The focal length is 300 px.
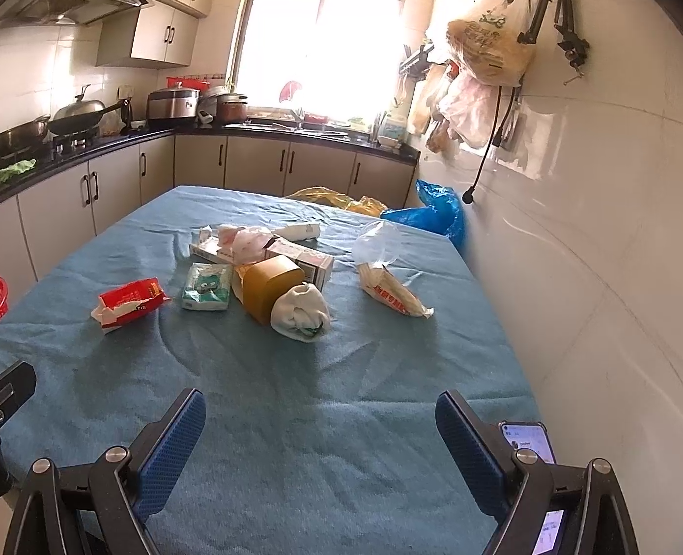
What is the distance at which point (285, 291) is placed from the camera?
317 mm

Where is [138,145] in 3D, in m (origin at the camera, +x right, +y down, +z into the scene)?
(-0.992, -0.699, 1.159)

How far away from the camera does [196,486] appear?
6.18 inches

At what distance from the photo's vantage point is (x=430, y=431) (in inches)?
9.77

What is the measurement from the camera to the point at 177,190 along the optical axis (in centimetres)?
64.1

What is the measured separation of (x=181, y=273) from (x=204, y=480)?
0.28 metres

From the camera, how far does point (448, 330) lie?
1.296 ft

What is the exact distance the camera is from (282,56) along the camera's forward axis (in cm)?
174.6

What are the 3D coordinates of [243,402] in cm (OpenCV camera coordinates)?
(-8.3, 10.6, 23.3)

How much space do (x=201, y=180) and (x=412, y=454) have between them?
1.83 meters

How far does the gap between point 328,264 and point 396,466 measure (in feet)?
0.75

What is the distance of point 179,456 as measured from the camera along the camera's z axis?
75 mm

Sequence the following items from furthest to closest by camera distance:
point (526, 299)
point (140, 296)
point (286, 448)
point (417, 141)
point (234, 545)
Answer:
1. point (417, 141)
2. point (526, 299)
3. point (140, 296)
4. point (286, 448)
5. point (234, 545)

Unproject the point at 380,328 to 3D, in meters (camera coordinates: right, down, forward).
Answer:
(0.048, 0.062, 0.367)

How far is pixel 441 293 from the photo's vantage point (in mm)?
483

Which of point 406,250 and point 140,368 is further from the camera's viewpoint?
point 406,250

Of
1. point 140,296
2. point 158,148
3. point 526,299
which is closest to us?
point 140,296

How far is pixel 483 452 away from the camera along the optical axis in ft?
0.23

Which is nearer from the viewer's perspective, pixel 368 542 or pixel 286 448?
pixel 368 542

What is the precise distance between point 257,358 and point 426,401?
0.579ft

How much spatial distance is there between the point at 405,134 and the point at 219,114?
1.25 m

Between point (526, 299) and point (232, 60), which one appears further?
point (232, 60)

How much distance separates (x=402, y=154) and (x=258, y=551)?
5.804ft
